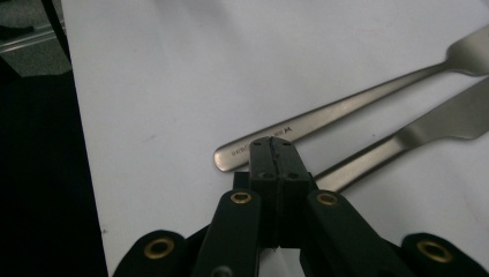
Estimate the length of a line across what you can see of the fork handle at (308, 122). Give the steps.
Physical size ≈ 12.7 cm
Endpoints: (216, 162), (446, 63)
Size in the image = √((446 - 216)² + (162 - 63)²) = 250 px
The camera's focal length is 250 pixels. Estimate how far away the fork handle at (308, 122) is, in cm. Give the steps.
Depth = focal length · physical size / size in the image = 250 · 12.7 / 250 = 12.7 cm
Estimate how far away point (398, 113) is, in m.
0.121
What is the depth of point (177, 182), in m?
0.114
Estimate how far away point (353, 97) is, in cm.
12.4
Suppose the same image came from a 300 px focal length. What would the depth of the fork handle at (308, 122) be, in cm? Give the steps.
Depth = focal length · physical size / size in the image = 300 · 12.7 / 250 = 15.2 cm
